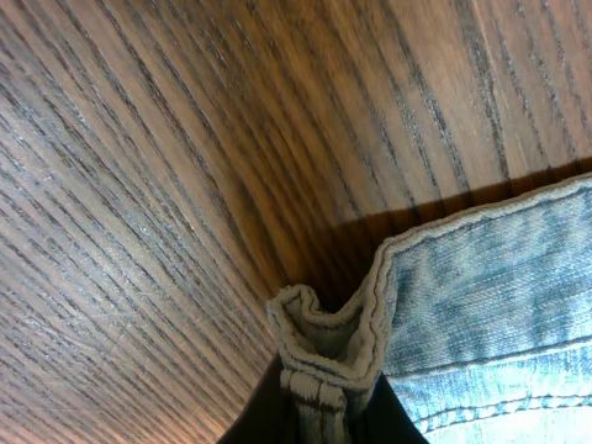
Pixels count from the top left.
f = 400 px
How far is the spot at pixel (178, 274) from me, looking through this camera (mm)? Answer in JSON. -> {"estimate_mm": 93}
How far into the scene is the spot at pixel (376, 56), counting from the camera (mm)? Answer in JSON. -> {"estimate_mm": 75}
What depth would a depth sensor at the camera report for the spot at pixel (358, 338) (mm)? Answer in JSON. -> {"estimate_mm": 80}
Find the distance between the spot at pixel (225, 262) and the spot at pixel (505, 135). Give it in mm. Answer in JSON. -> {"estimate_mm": 68}
